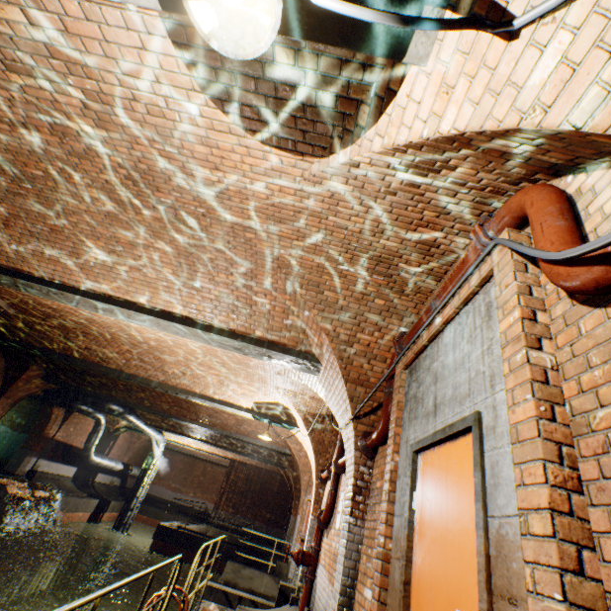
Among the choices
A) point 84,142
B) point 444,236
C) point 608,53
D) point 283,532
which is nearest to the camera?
point 608,53

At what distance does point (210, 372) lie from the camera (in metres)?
8.94

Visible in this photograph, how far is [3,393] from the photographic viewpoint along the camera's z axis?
46.2 feet

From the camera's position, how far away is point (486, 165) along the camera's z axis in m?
2.18

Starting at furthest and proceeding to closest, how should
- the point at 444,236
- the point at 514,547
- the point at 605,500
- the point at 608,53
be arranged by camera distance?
the point at 444,236, the point at 514,547, the point at 605,500, the point at 608,53

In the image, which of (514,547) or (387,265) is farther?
(387,265)

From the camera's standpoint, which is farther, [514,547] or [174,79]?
[174,79]

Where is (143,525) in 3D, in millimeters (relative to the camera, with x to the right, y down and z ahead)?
(-13207, 17972, 26203)

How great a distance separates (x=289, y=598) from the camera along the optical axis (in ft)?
25.6

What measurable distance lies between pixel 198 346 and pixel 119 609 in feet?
76.2

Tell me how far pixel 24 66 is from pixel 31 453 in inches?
825

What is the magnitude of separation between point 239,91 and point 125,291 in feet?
14.6

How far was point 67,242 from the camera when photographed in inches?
203

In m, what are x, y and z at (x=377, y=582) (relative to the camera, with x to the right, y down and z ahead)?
(0.65, 2.52, 2.91)

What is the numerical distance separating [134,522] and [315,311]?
31.3 meters

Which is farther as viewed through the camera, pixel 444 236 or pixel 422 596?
pixel 444 236

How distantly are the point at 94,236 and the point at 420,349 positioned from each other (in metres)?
5.00

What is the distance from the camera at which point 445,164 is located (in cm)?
232

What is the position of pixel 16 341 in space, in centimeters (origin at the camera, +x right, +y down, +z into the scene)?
(-942, 117, 1039)

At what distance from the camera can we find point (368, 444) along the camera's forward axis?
4.68 m

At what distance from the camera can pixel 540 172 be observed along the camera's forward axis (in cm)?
208

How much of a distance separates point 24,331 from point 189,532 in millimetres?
14883

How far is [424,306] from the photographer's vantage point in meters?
4.23
